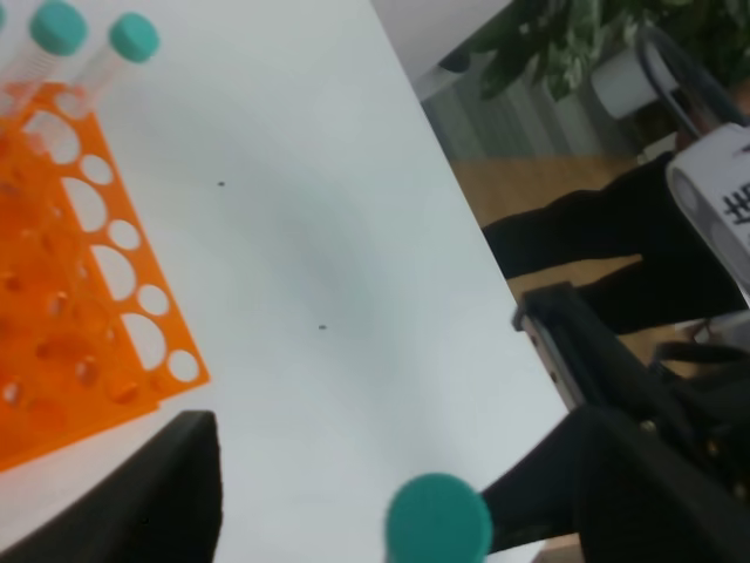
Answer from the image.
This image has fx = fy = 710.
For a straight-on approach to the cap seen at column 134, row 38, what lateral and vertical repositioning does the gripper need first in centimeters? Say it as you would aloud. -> left eleven centimetres and up five centimetres
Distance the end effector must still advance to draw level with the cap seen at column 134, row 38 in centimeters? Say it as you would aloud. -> twenty-four centimetres
